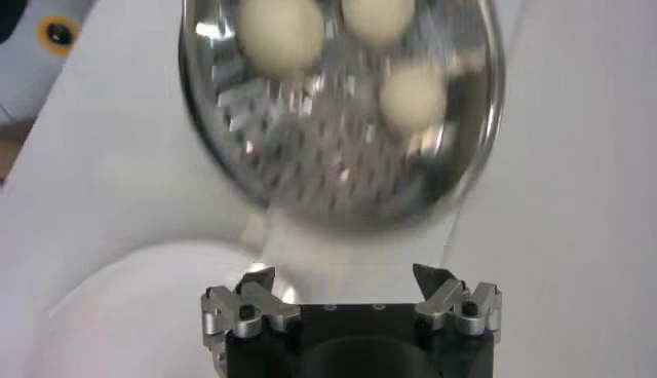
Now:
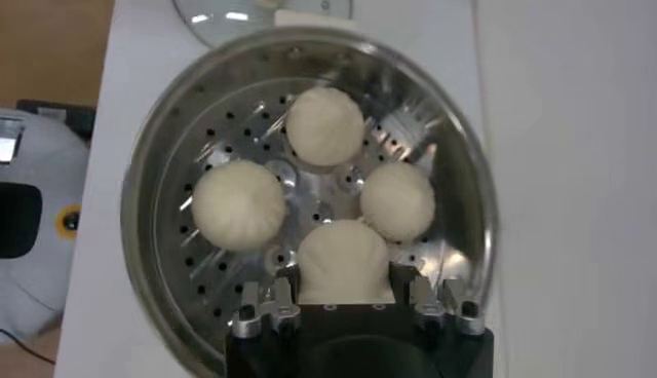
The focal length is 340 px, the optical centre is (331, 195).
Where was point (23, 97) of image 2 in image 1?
out of view
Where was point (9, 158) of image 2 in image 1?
out of view
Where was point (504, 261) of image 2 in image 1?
[461, 219]
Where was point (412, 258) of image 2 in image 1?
[406, 151]
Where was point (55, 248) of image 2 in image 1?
[29, 55]
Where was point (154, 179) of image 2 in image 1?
out of view
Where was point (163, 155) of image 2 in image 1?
out of view
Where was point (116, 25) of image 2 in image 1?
out of view
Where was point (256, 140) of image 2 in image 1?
out of view
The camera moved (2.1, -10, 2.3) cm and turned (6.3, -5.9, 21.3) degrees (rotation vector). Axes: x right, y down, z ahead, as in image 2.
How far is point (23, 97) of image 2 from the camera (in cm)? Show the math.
In image 1: out of view, so can't triangulate
Estimated depth ≈ 103.3 cm
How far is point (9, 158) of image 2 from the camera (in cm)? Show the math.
In image 1: out of view, so can't triangulate
Estimated depth ≈ 79.4 cm
